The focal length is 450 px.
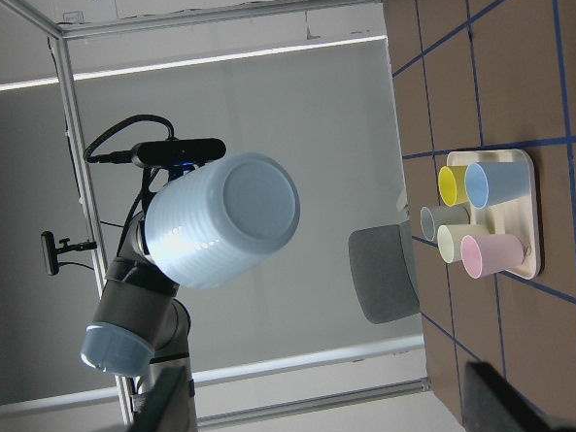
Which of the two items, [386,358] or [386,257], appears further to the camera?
[386,358]

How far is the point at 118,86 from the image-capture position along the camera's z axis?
243.1 centimetres

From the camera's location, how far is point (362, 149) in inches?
99.19

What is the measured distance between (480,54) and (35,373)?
2.682 m

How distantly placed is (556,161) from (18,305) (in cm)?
264.3

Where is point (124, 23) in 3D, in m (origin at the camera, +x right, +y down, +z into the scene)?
(-0.457, -0.539, 1.259)

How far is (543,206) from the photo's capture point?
2.324ft

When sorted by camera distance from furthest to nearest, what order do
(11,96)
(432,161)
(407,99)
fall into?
1. (11,96)
2. (407,99)
3. (432,161)

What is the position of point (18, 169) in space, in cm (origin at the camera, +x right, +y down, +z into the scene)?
(-143.1, -24.8, 240.1)

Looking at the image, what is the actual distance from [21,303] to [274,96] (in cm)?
177.8

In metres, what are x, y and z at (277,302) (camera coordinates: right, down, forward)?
(-0.060, 0.487, 2.549)

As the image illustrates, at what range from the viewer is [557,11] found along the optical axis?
23.88 inches

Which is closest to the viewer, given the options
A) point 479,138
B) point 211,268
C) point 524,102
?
point 211,268

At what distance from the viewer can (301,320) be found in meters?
2.562

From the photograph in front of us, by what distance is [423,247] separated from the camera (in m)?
1.271

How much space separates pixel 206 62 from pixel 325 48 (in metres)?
0.657

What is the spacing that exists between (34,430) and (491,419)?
3.034 metres

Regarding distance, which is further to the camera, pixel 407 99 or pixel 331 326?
pixel 331 326

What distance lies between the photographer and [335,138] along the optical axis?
2509 millimetres

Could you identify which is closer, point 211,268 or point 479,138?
point 211,268

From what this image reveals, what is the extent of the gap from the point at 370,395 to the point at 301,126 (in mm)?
1536

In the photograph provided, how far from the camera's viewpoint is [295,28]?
2452 millimetres

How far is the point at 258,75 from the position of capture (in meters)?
2.465
